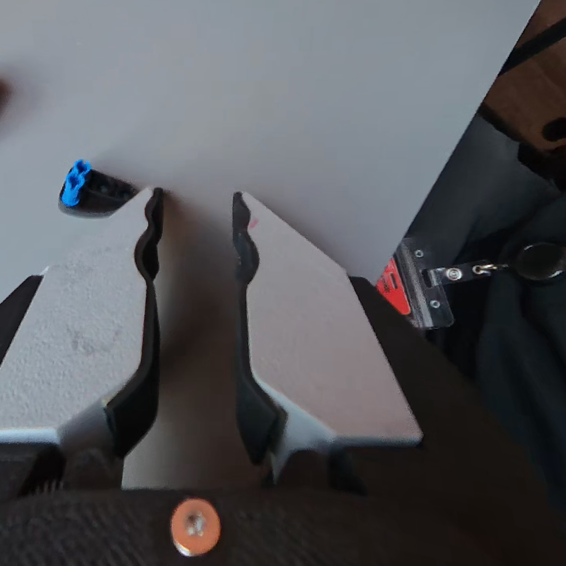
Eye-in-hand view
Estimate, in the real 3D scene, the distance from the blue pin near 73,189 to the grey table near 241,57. About 10.0 centimeters
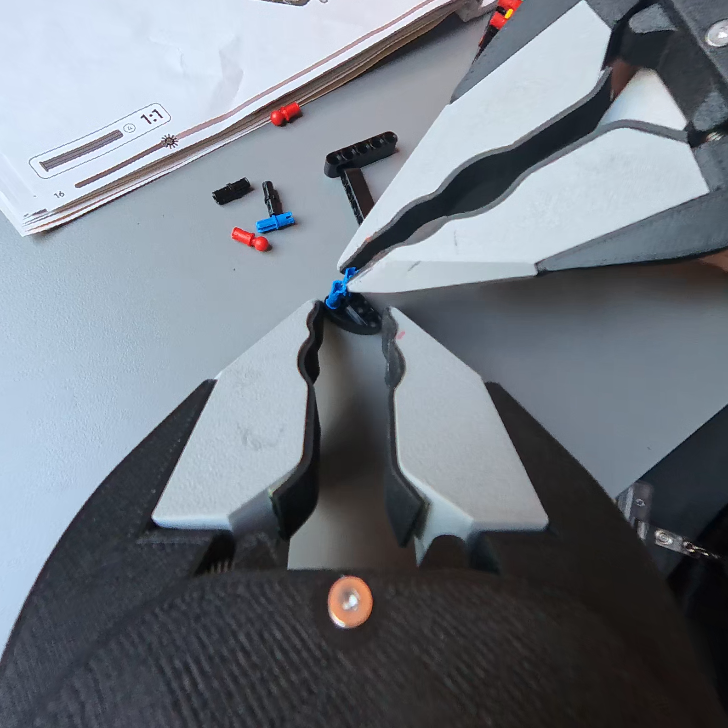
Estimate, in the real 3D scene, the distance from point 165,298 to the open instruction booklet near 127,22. About 13.3 centimeters
